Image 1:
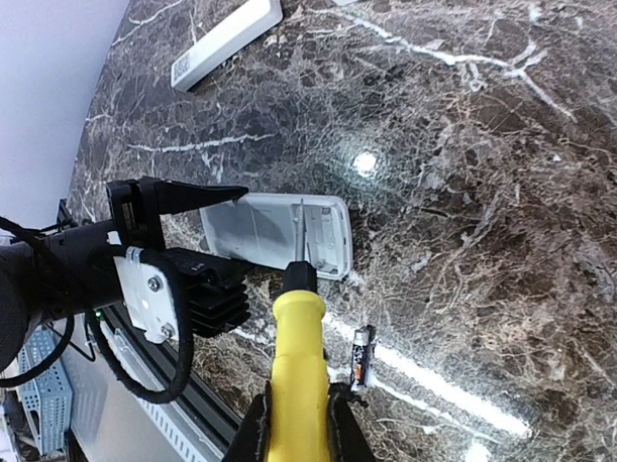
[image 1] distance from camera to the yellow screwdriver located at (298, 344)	0.10 m
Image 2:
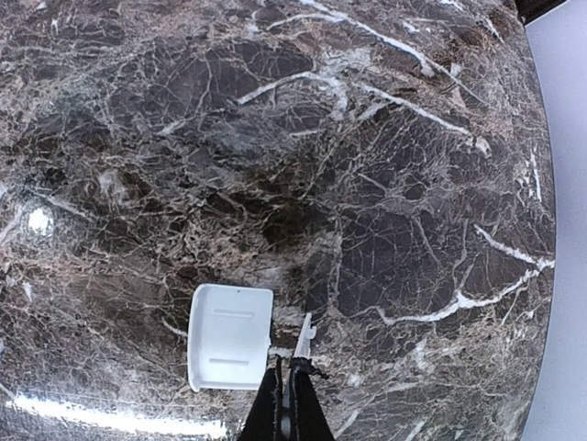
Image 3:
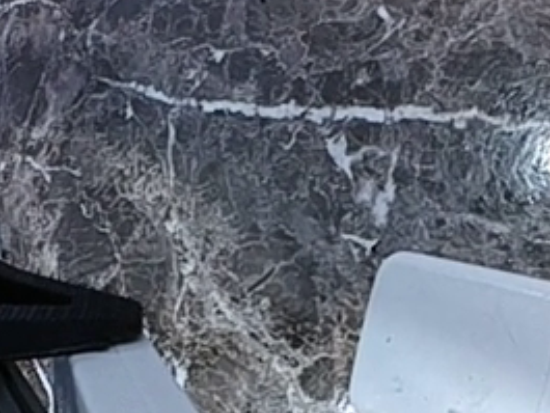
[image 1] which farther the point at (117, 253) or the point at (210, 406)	The point at (210, 406)
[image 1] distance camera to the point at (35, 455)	1.99 m
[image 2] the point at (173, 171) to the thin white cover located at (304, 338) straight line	0.09 m
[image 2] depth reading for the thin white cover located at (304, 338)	0.13 m
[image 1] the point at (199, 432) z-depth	0.31 m
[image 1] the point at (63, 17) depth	0.47 m
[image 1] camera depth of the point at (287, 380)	0.09 m
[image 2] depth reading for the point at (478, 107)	0.18 m
